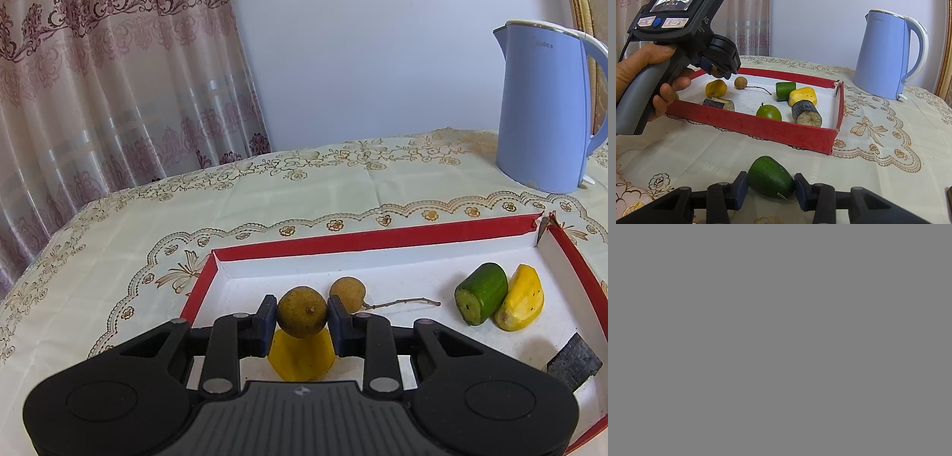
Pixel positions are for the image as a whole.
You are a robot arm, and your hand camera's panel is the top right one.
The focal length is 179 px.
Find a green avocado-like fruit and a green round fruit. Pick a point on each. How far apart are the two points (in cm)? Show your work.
Green avocado-like fruit: pixel (770, 176), depth ≈ 12.9 cm
Green round fruit: pixel (769, 112), depth ≈ 22.2 cm
Offset across the image ≈ 5.8 cm
Depth offset = 22.2 - 12.9 = 9.3 cm
Total distance = sqrt(offset across the image^2 + depth offset^2) = sqrt(5.8^2 + 9.3^2) = 11.0 cm
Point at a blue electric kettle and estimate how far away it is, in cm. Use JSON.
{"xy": [888, 55], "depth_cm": 34.2}
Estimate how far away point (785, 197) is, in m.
0.132
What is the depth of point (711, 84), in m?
0.317
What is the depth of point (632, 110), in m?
0.126
